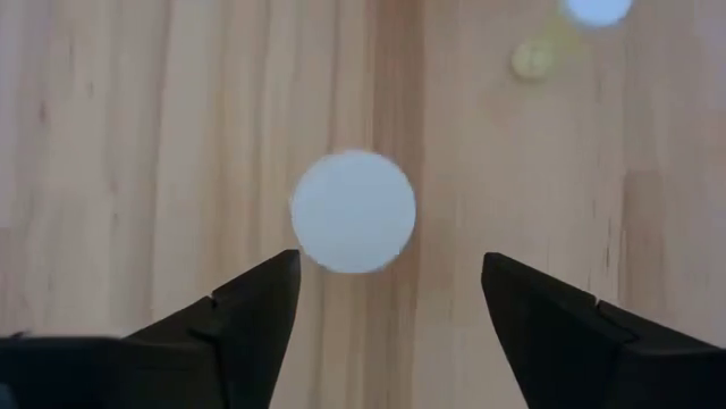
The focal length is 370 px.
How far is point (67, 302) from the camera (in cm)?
19.2
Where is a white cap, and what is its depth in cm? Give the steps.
Position in the image: (354, 200)
Endpoints: (292, 212), (415, 212)
Apparent size = 415 − 292 = 123 px
Real size ≈ 4.4 cm
Depth = focal length × real size ÷ apparent size = 370 × 4.4 ÷ 123 = 13.2 cm
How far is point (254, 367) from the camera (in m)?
0.074
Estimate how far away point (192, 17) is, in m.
0.201
